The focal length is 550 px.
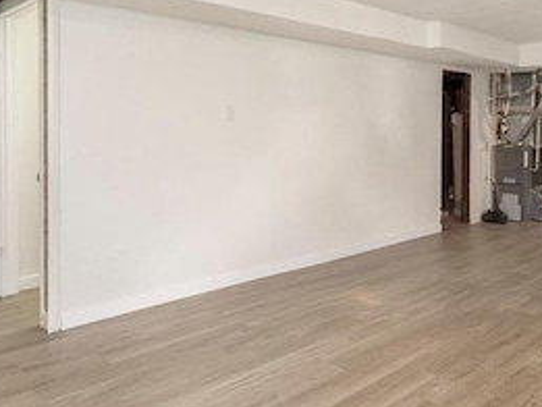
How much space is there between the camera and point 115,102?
13.1ft

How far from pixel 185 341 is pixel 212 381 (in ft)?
2.01

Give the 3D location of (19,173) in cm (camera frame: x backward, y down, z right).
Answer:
(-483, -28, -212)

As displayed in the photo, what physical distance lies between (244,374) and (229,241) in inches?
73.2

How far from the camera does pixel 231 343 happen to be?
3.43 meters

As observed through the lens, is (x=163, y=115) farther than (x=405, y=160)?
No

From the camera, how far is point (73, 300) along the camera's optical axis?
3.87 metres

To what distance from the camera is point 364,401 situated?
2.64 meters

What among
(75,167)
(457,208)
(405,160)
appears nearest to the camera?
(75,167)

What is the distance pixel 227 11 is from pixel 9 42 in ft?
5.77

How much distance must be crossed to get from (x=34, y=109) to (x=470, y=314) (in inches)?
155

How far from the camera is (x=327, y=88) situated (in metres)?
5.49

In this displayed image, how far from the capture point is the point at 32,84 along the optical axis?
4911 millimetres

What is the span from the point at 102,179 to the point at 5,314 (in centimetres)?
119

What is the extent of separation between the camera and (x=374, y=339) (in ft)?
11.2

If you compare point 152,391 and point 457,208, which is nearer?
point 152,391

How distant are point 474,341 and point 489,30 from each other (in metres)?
4.10

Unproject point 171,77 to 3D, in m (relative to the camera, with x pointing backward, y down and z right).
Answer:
(-4.26, -0.98, -0.76)

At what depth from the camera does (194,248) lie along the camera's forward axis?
177 inches

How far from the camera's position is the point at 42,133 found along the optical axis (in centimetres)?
374

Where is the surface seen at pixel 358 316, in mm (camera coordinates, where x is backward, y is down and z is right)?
(-3834, 762, 610)

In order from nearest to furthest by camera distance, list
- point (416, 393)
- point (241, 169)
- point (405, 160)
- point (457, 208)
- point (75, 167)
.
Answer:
point (416, 393) < point (75, 167) < point (241, 169) < point (405, 160) < point (457, 208)

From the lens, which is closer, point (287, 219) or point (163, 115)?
point (163, 115)
